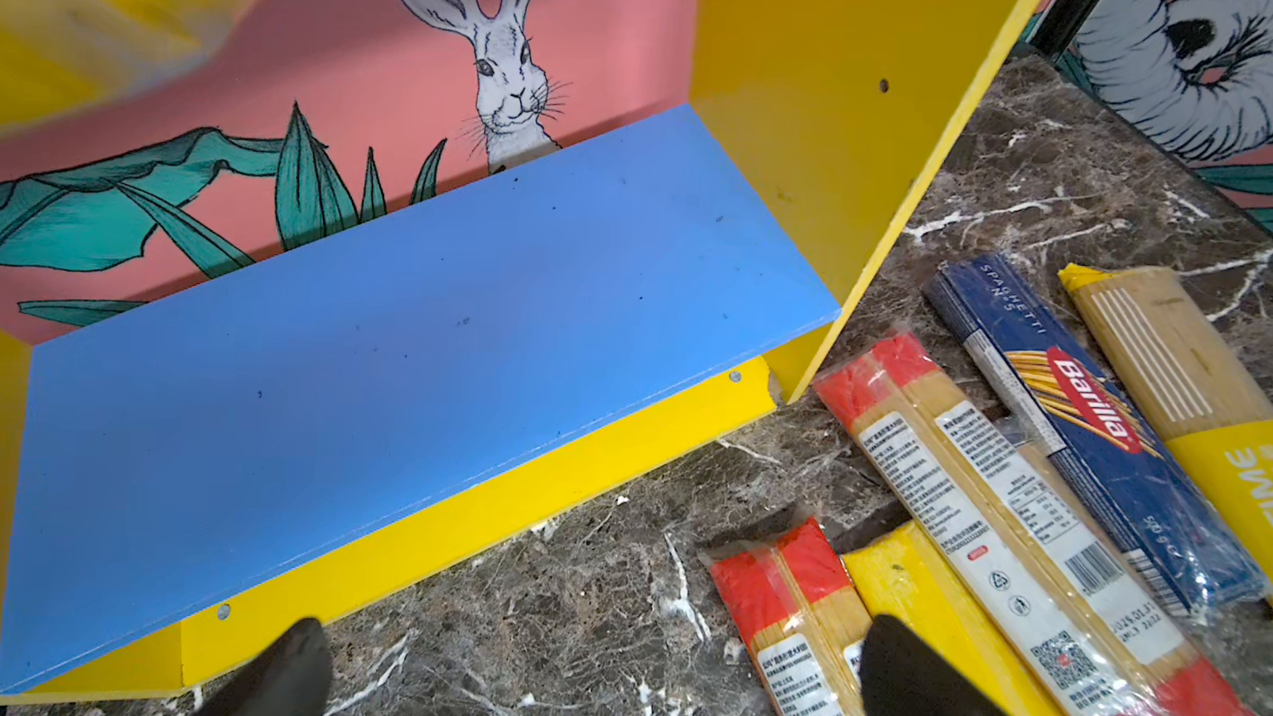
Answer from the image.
Can you tell me if the dark blue Barilla pack is too wide for a gripper that opens to 90 mm?
(A) Yes
(B) No
Answer: (B)
How should the yellow-topped spaghetti bag at (1227, 435) be displaced, using the camera's left/right, up/down and forward/back directions, so that it sits where the dark blue Barilla pack at (1056, 387) is?
(A) left: 116 mm, then up: 32 mm, then forward: 10 mm
(B) left: 116 mm, then down: 32 mm, then forward: 10 mm
(C) right: 116 mm, then up: 32 mm, then forward: 10 mm
(D) right: 116 mm, then down: 32 mm, then forward: 10 mm
Answer: (A)
